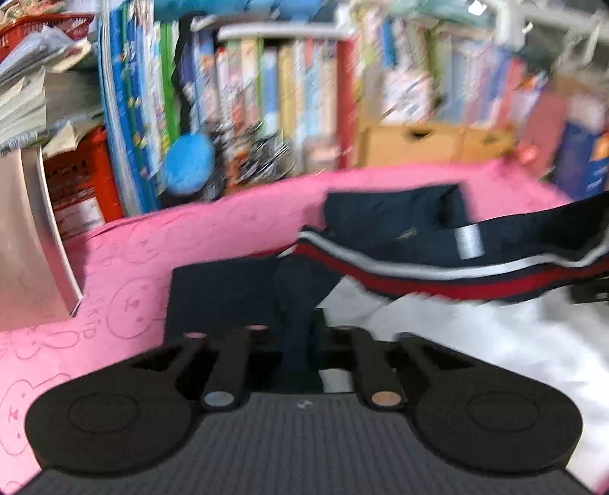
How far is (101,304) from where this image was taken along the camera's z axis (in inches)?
8.49

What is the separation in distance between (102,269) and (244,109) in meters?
0.28

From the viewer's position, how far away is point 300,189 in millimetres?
391

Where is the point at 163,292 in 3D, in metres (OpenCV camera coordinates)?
(-0.127, 0.039, 0.234)

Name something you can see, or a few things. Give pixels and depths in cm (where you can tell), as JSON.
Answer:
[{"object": "jacket", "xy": [397, 293]}, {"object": "pink cloth", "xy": [183, 236], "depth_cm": 30.5}]

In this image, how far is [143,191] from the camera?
33.4 cm

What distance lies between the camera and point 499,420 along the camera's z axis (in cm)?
4.3

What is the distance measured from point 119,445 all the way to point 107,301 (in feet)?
0.76

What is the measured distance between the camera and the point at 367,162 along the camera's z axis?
45.5 cm

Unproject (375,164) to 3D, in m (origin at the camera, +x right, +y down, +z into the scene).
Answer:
(0.119, -0.143, 0.462)

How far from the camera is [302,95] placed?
0.40 metres

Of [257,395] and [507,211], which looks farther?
[507,211]

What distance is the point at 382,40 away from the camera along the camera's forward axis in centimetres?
40.7

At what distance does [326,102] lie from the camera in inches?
15.89

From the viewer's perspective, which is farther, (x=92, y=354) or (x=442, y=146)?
(x=442, y=146)

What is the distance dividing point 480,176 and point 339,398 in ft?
1.85

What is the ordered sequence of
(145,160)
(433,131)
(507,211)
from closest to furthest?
(145,160) → (507,211) → (433,131)

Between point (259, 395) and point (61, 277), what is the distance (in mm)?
262
